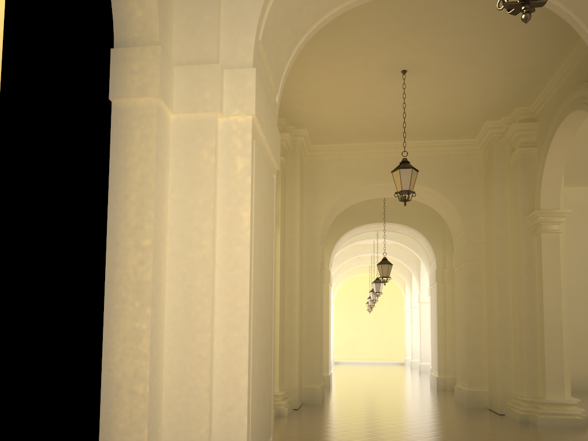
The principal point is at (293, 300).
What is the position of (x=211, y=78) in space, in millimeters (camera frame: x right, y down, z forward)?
(-718, -1919, 4351)

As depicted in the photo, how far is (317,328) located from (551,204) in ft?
19.3

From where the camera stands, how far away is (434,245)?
17.0 m

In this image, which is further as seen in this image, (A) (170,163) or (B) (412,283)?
(B) (412,283)

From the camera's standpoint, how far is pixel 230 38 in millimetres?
4499

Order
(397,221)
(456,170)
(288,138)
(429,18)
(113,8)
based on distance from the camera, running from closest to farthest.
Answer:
(113,8)
(429,18)
(288,138)
(456,170)
(397,221)

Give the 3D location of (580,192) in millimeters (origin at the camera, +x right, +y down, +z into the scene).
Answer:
(9399, -3549, 16512)

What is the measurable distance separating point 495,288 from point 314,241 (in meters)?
4.49

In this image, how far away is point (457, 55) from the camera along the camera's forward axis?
8806 mm

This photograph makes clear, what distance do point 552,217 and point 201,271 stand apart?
27.9 feet

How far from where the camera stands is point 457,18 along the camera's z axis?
25.5ft

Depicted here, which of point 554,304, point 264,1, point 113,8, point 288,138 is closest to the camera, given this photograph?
point 113,8

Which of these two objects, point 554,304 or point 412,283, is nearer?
point 554,304

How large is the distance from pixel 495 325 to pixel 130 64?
31.9 ft

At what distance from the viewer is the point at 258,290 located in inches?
186

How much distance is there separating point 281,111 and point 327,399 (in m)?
7.44

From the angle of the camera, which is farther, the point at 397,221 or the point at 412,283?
the point at 412,283

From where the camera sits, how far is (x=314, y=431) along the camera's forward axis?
8885 millimetres

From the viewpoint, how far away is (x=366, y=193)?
44.5 feet

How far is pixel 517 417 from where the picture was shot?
1018cm

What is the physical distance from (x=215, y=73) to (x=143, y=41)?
2.03ft

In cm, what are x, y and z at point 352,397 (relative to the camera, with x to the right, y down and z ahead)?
(167, 274, 1430)

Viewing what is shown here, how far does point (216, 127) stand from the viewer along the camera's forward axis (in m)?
4.39
